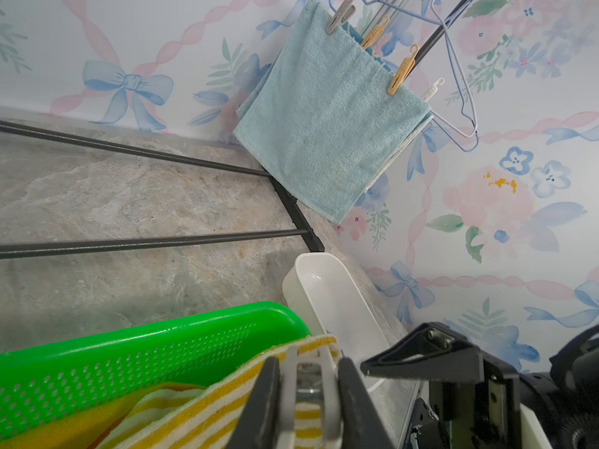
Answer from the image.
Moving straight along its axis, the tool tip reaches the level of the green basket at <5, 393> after 0.046 m.
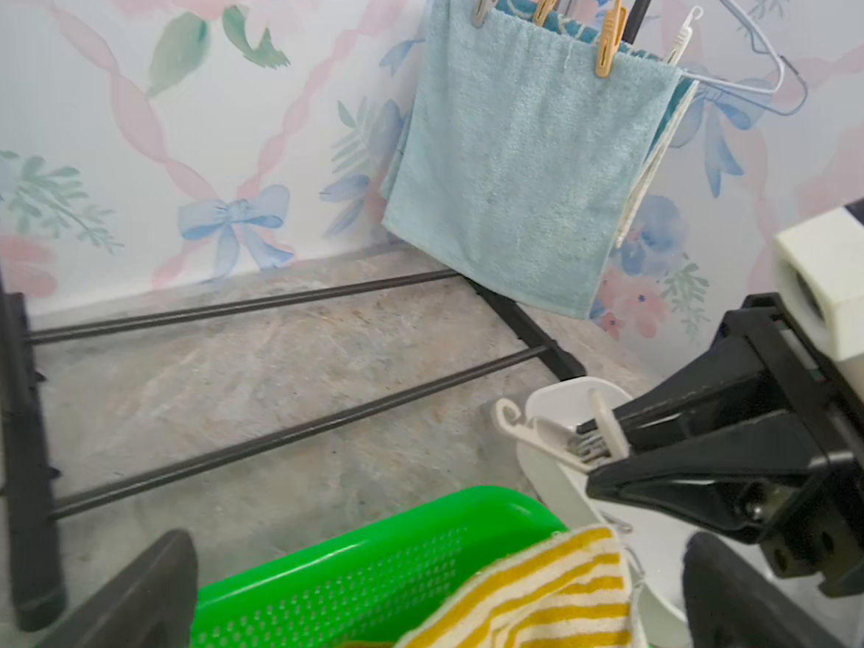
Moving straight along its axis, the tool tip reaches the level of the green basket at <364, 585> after 0.145 m.
